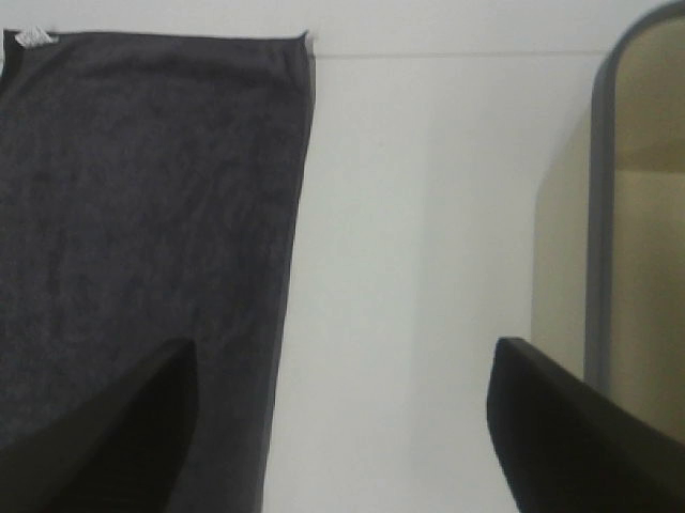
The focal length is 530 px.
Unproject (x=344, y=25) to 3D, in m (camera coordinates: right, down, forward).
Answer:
(0.001, -0.204, 0.514)

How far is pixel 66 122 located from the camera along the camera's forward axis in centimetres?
53.2

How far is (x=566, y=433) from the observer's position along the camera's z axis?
86mm

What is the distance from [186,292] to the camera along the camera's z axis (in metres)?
0.476

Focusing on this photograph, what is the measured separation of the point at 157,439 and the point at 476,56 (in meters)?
0.467

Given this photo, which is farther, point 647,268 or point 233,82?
point 233,82

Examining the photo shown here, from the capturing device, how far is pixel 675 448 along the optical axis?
0.077 m

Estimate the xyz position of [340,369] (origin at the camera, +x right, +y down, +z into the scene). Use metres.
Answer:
(-0.002, 0.110, 0.448)

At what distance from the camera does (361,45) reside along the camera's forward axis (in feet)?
1.665

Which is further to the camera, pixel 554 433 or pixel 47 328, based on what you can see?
pixel 47 328

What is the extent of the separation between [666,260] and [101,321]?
478mm

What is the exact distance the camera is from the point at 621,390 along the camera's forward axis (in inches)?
16.27

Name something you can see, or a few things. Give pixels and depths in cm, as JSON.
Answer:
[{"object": "beige bin", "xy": [642, 214], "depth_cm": 43.4}]

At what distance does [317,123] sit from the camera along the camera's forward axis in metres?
0.498

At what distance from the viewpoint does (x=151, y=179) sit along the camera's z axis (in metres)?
0.506

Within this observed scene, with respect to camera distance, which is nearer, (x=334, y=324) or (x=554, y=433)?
(x=554, y=433)

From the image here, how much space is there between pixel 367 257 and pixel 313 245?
50 mm
